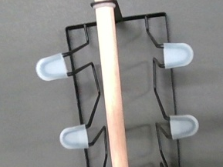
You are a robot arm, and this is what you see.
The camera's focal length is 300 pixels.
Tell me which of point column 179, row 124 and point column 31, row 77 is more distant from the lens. Point column 31, row 77
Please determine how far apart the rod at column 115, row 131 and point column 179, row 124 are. About 0.060 m
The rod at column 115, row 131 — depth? About 0.238 m
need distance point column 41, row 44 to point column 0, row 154 About 0.167 m
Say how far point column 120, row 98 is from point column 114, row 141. About 0.035 m
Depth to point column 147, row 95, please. About 0.405 m
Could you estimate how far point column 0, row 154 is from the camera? About 0.427 m
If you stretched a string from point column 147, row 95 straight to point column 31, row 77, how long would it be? About 0.158 m
